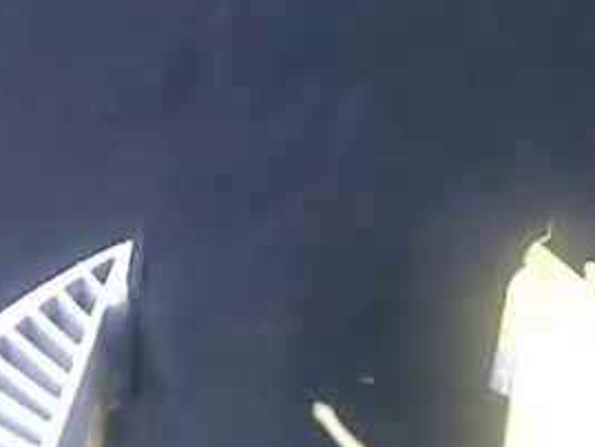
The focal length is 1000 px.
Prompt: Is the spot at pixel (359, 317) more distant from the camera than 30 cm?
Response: No

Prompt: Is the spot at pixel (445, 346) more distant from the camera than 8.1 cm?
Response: Yes

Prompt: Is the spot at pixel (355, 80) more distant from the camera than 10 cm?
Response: Yes

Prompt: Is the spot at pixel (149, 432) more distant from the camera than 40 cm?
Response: No

